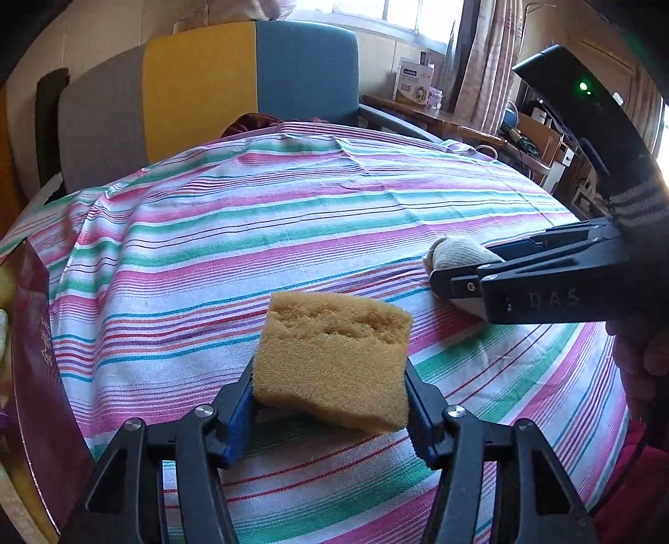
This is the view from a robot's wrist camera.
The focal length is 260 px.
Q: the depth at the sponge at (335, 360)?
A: 10.2 centimetres or so.
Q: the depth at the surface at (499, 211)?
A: 29.8 centimetres or so.
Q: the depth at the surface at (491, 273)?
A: 10.3 centimetres or so.
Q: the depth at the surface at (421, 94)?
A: 86.0 centimetres or so.
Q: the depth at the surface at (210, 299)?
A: 14.9 centimetres or so.
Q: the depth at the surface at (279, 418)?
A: 10.8 centimetres or so.
